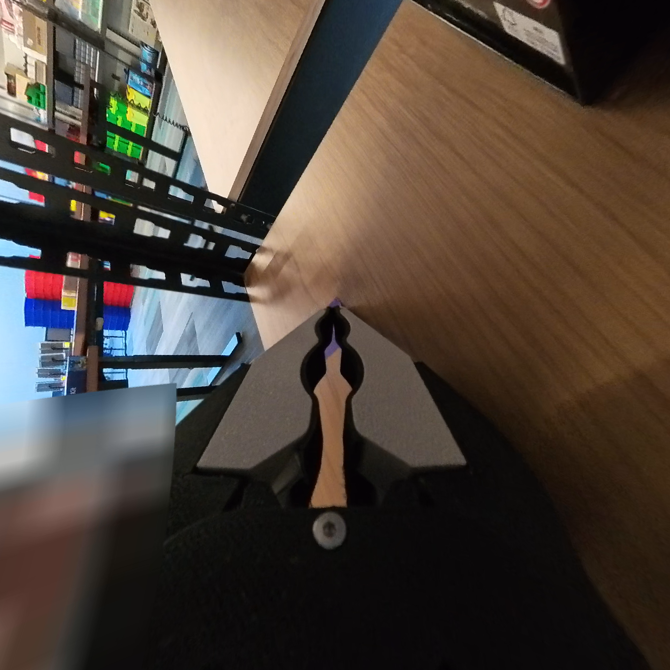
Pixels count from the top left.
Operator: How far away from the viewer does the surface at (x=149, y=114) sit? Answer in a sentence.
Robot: The surface at (x=149, y=114) sits about 3897mm away.
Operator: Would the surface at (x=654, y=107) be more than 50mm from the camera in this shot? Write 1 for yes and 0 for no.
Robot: 1
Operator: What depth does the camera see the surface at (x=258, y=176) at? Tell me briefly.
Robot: Around 268mm.
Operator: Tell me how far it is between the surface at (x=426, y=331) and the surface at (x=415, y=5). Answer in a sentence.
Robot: They're about 152mm apart.
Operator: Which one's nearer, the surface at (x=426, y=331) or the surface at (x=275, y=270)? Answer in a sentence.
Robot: The surface at (x=426, y=331) is in front.
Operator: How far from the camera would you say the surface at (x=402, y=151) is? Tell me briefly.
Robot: Maybe 132mm.
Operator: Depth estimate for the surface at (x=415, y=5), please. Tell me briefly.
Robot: 130mm from the camera.
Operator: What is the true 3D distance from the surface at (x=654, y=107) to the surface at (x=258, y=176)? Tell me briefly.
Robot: Around 266mm, point to point.
